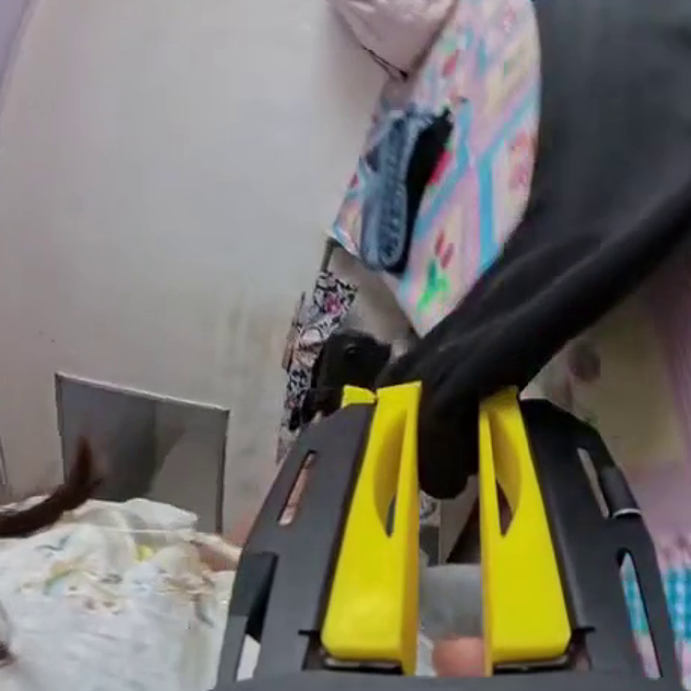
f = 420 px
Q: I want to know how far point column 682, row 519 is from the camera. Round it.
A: Around 19 centimeters.
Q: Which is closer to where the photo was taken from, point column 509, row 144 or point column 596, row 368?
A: Point column 596, row 368 is nearer the lens.
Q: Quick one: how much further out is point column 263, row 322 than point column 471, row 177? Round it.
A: 169 centimeters farther.
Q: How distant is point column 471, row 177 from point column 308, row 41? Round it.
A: I'd say 170 centimeters.
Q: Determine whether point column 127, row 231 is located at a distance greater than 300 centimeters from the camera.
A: no
